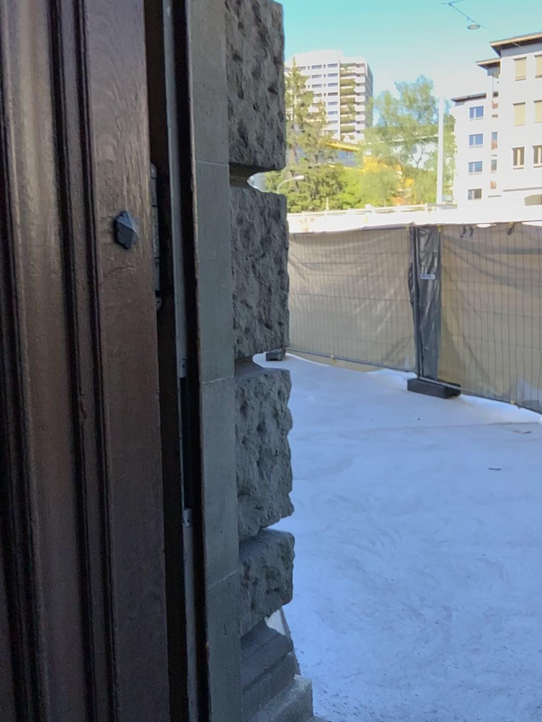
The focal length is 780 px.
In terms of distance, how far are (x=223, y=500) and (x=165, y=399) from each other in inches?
22.3

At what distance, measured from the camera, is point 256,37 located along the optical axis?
6.72 feet

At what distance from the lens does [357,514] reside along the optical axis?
4.69m

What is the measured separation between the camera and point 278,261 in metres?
2.20

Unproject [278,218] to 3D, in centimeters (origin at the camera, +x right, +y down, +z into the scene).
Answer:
(2, -40, 221)

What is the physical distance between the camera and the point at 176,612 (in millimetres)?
1503

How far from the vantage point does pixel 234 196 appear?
204cm

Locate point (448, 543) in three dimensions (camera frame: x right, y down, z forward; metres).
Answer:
(0.94, 0.97, 4.13)

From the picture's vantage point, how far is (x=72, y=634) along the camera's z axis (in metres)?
1.22

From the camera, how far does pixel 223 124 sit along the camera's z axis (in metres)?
1.94

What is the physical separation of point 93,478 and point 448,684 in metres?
1.88

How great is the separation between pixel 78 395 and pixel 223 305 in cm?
76

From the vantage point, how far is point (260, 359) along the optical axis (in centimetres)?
214

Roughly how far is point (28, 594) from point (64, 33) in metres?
0.82

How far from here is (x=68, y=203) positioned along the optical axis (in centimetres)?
117

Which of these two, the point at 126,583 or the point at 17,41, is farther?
the point at 126,583

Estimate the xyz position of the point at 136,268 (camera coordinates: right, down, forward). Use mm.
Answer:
(-226, -155, 1307)

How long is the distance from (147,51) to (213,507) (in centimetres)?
102

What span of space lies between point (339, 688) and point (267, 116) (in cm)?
184
